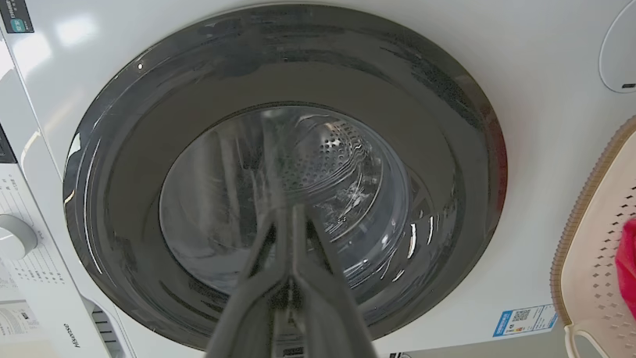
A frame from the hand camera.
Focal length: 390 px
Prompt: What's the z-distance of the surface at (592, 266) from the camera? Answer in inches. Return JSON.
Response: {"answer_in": 19.1}

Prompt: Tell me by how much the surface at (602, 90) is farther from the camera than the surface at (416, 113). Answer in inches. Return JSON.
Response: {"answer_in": 2.4}

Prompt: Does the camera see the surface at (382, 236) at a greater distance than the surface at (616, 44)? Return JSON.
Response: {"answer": true}

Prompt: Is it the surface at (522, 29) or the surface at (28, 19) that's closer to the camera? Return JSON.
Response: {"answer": "surface at (28, 19)"}

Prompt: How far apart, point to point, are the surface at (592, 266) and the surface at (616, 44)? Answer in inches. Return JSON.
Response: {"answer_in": 10.2}

